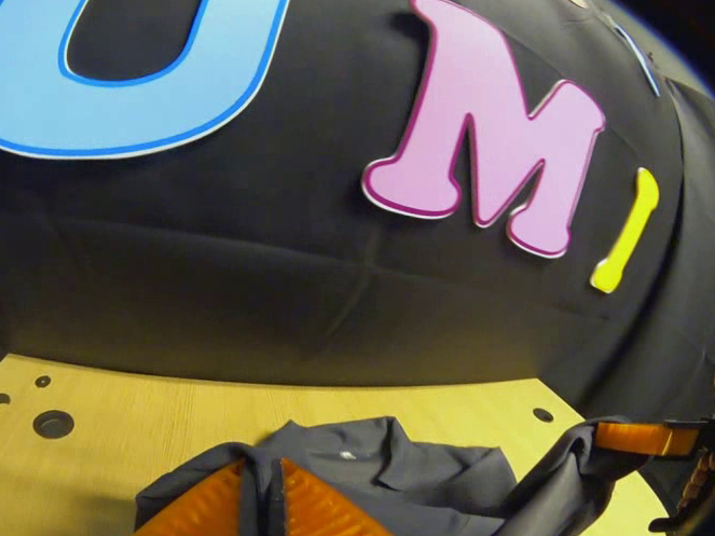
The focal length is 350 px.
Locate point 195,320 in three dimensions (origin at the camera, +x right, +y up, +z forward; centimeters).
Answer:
(-17.8, -6.5, 34.7)

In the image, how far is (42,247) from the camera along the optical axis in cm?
23.2

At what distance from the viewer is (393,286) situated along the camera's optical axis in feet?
1.323

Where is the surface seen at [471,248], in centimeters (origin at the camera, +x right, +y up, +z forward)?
(14.1, 2.9, 40.9)

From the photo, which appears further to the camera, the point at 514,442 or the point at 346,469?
the point at 514,442

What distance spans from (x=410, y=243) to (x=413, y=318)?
12.8 centimetres

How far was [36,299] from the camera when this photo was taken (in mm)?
255

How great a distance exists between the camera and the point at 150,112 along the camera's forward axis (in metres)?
0.214

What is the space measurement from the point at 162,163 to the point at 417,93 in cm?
24.3

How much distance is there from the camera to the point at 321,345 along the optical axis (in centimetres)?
42.7

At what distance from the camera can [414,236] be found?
14.69 inches

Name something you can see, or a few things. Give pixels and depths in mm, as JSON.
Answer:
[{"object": "dark grey collared shirt", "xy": [406, 473], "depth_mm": 358}, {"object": "wooden table", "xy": [39, 518], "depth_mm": 126}]

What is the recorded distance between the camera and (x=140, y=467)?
0.826ft

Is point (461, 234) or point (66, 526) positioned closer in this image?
point (66, 526)

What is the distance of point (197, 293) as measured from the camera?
32.7 cm

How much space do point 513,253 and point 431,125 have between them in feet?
0.740

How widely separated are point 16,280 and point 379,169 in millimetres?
401

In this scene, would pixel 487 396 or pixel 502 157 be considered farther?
pixel 487 396
